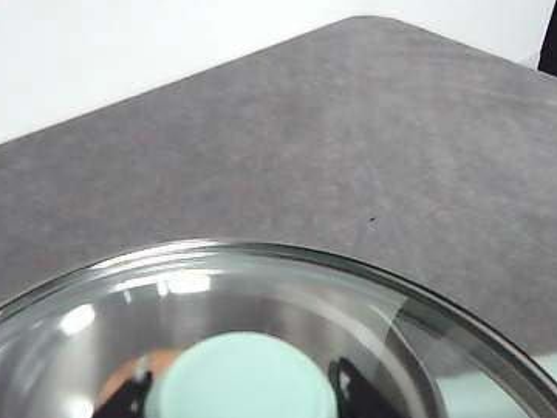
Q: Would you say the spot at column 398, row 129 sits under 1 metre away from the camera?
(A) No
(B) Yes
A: (B) Yes
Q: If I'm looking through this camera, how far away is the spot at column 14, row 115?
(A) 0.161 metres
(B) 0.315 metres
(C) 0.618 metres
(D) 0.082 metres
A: (C) 0.618 metres
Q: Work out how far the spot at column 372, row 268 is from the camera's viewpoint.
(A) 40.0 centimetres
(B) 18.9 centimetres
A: (B) 18.9 centimetres
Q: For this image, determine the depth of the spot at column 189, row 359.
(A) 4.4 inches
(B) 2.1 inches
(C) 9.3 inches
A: (A) 4.4 inches
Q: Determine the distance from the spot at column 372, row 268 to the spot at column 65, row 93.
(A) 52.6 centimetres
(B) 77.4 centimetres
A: (A) 52.6 centimetres
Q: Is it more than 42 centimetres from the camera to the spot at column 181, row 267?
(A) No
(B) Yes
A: (A) No
